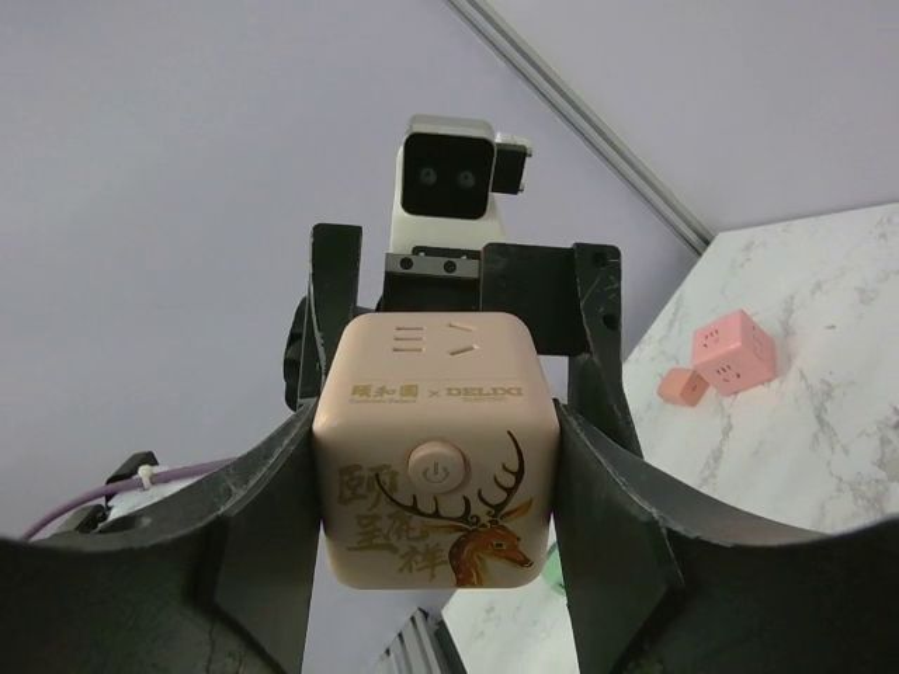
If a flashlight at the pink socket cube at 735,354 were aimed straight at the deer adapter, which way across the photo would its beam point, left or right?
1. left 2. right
1
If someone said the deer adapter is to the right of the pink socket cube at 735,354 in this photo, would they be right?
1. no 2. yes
1
